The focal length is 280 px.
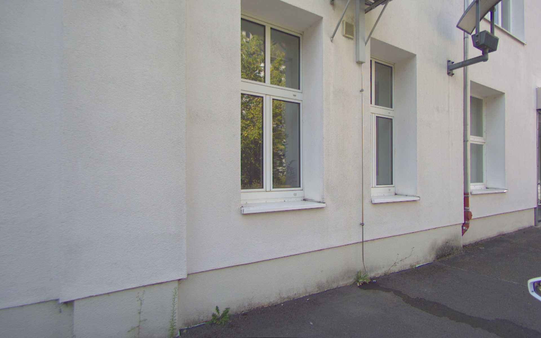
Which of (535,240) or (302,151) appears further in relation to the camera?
(535,240)

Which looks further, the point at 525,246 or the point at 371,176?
the point at 525,246

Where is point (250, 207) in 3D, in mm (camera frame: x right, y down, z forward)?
(-266, 422, 3359)

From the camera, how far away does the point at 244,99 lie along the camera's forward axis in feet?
10.8

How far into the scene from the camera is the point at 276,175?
3833mm

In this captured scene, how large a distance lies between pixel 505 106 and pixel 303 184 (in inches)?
251

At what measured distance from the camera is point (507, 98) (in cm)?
693

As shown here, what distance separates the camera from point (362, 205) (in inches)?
151

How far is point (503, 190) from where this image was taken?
6755mm

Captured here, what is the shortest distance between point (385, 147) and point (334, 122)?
6.64 feet

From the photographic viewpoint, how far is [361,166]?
3.80 meters

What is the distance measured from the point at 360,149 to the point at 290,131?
41.4 inches

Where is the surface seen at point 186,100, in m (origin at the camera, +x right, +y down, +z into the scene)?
(-0.80, -0.63, 2.57)

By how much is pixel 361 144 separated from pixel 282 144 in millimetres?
1094

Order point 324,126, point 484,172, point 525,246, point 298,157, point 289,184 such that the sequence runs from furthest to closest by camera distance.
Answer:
point 484,172, point 525,246, point 289,184, point 298,157, point 324,126

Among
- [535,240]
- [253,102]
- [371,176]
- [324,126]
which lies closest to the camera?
[253,102]

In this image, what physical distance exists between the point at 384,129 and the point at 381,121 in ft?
1.10

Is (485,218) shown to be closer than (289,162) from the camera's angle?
No

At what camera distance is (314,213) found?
10.9 ft

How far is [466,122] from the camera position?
6.29m

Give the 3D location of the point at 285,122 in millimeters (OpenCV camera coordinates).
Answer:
(188, -715, 4243)

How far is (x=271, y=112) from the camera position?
3531 millimetres

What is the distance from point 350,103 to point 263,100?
3.90 feet
